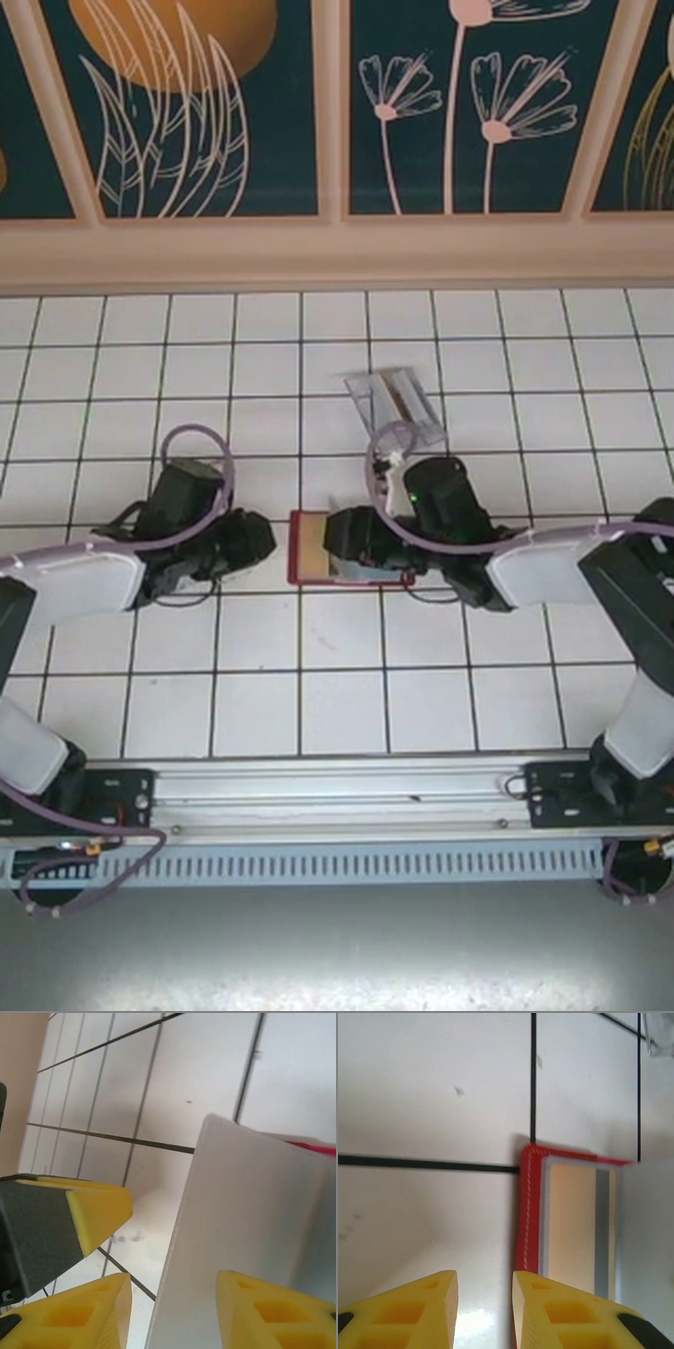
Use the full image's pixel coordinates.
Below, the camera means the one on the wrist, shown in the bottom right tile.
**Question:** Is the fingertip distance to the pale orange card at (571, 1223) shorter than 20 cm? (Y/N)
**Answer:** Y.

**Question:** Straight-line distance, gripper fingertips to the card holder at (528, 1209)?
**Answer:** About 4.5 cm.

